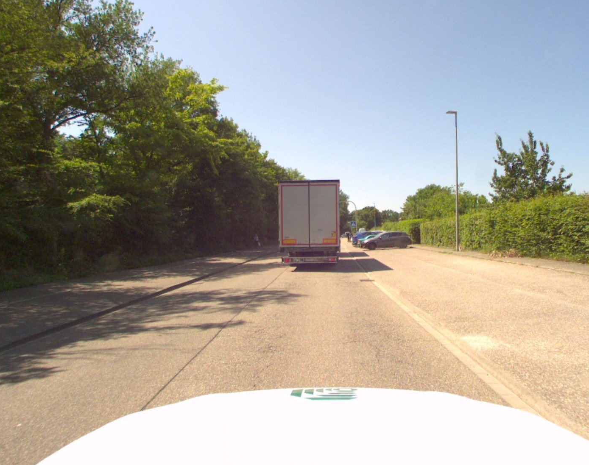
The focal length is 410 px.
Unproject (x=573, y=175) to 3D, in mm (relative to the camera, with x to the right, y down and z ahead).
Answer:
(15221, -3054, 21500)

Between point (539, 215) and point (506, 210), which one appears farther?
point (506, 210)

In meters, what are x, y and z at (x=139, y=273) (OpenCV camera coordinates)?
(-6.27, 1.66, 17.17)

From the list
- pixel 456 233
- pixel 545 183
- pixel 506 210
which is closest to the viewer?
pixel 506 210

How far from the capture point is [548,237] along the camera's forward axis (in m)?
15.2

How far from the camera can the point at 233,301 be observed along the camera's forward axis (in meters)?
9.61

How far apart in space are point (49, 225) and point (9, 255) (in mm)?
1600

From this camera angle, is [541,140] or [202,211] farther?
[202,211]

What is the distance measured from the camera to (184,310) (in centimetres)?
880

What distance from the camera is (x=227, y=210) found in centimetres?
3976

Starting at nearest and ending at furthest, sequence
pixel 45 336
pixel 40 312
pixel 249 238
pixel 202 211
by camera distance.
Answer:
pixel 45 336, pixel 40 312, pixel 202 211, pixel 249 238

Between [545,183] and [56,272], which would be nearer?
[56,272]

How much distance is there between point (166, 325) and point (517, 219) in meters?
16.4

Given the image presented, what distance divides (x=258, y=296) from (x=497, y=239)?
1485 cm

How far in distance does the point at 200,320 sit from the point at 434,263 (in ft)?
42.8

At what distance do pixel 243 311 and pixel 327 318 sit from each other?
1.79 metres

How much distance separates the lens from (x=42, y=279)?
14.0 meters

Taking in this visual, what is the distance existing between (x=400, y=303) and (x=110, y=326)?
19.0 ft

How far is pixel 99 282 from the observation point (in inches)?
556

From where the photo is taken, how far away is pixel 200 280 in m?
16.0

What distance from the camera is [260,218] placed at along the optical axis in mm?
48100

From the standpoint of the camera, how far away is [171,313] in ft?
28.1

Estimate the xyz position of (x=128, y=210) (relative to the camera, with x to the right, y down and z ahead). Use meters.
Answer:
(-8.14, -1.10, 20.88)
